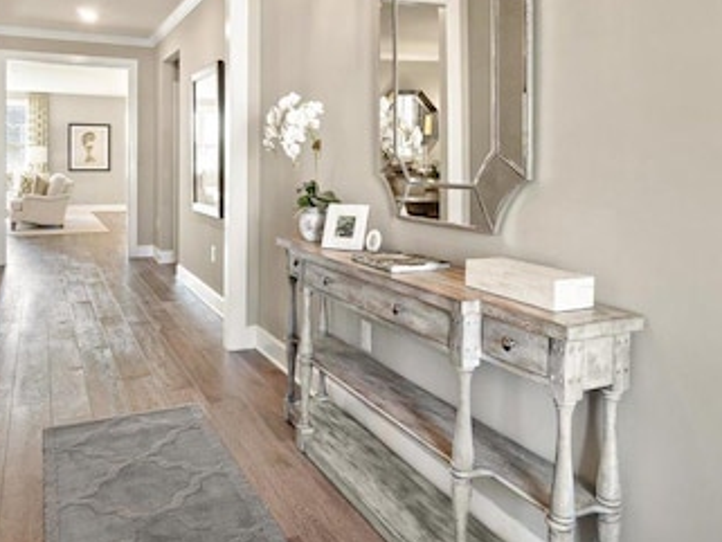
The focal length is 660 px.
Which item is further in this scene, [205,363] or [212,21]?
[212,21]

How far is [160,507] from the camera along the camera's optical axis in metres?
2.42

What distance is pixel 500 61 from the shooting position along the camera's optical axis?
1962mm

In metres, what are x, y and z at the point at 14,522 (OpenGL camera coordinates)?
(-1.17, -0.84, -2.34)

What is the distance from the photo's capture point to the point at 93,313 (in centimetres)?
531

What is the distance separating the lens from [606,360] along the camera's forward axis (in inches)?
61.2

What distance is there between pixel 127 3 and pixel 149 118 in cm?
207

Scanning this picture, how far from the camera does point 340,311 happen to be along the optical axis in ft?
10.6

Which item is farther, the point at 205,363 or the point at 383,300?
the point at 205,363

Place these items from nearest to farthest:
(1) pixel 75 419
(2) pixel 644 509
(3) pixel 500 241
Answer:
(2) pixel 644 509 < (3) pixel 500 241 < (1) pixel 75 419

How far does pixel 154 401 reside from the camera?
11.3 feet

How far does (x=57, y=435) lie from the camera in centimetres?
304

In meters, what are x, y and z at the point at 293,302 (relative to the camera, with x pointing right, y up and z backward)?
(-0.31, -0.13, -3.07)

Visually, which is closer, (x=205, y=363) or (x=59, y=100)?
(x=205, y=363)

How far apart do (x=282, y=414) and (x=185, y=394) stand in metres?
0.60

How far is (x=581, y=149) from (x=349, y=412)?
71.9 inches

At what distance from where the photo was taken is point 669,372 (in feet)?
5.06

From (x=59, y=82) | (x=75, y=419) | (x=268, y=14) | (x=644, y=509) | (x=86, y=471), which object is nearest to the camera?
(x=644, y=509)

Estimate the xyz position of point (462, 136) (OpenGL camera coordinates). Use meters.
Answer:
(0.34, 0.46, -2.20)

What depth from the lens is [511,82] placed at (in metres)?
1.92

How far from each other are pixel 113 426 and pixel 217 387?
2.10ft

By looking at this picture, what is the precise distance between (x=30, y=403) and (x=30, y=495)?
3.40ft

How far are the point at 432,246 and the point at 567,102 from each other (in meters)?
0.85
